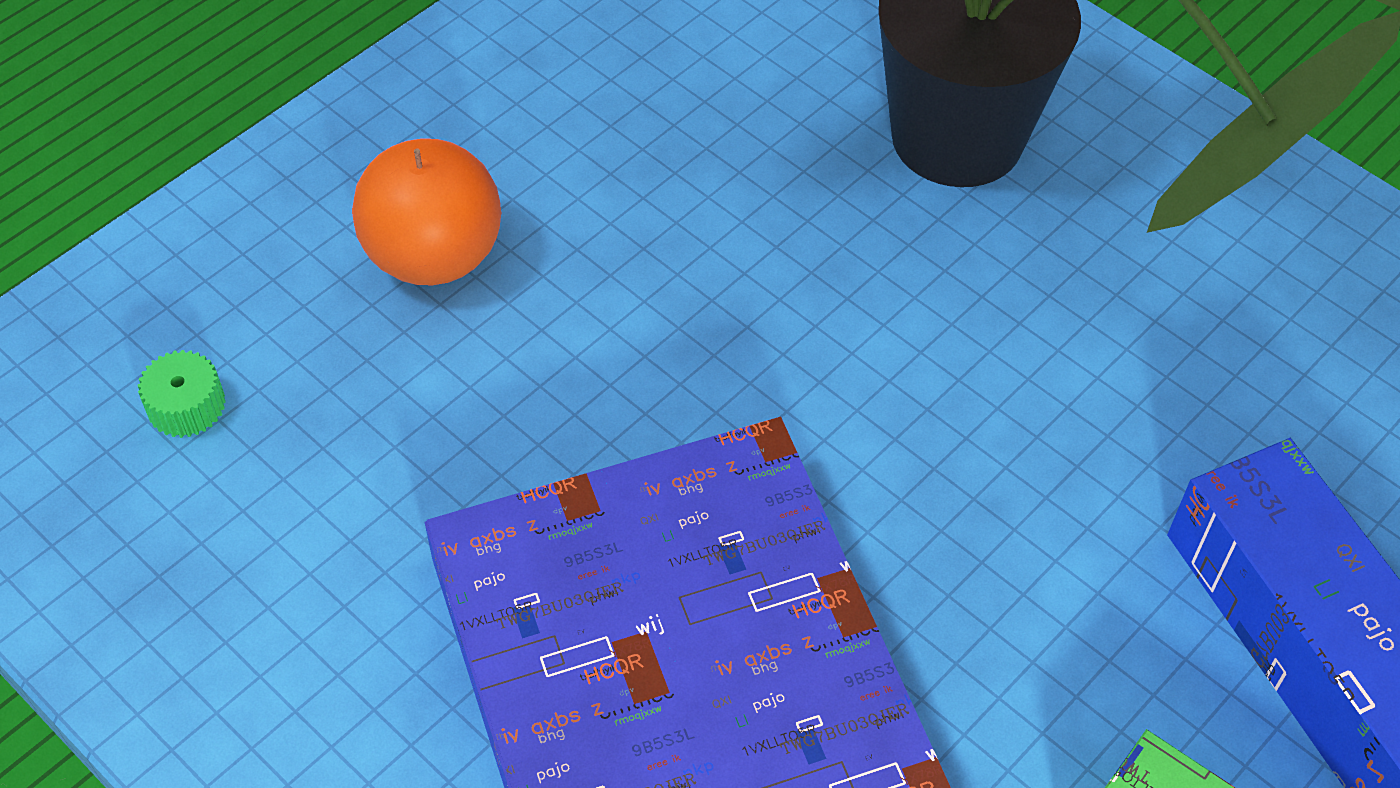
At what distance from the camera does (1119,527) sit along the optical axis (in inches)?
31.06

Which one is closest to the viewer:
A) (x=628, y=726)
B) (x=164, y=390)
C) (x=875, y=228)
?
(x=628, y=726)

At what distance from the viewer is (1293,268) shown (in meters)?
0.87

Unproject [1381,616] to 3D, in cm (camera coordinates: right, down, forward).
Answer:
(25.7, 8.4, 71.5)

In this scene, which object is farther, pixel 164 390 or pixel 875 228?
pixel 875 228

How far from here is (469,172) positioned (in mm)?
824

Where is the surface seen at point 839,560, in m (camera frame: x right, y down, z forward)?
(0.055, 0.065, 0.742)

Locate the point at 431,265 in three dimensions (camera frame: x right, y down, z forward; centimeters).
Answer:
(-11.7, -5.6, 82.3)

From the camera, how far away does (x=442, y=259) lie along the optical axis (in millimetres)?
822

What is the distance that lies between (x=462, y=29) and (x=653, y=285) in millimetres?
189

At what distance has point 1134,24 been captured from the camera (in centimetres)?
202.5

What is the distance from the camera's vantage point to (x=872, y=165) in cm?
90.2

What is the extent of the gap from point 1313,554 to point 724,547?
227 mm

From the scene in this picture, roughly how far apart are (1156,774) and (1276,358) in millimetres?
234

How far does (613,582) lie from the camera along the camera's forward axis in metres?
0.73

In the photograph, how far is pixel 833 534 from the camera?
0.75 metres

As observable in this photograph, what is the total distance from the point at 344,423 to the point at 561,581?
0.14m

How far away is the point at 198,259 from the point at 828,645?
0.35m

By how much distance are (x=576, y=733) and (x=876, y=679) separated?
11.4cm

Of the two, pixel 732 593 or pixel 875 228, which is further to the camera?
pixel 875 228

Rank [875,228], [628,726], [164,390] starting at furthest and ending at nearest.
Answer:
[875,228] > [164,390] > [628,726]

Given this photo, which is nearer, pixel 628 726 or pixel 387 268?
pixel 628 726

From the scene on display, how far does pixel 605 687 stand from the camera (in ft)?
2.33
